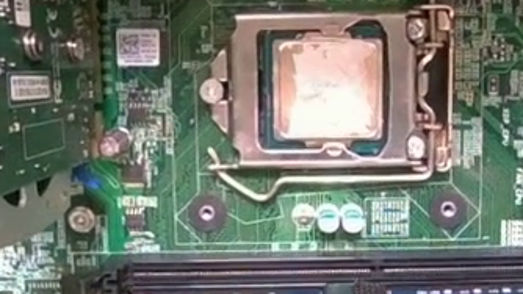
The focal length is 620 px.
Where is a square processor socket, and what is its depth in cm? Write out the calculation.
Position in the image: (326, 75)
Edge pixels: (273, 87), (382, 87)
Size in pixels = 382 − 273 = 109 px
Actual size ≈ 3.3 cm
Distance from the camera = focal length × actual size ÷ size in pixels = 620 × 3.3 ÷ 109 = 18.8 cm
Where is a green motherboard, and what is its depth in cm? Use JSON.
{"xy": [198, 49], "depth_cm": 18.8}
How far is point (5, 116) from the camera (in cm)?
12.8
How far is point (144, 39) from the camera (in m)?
0.187
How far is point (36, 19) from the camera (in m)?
0.143
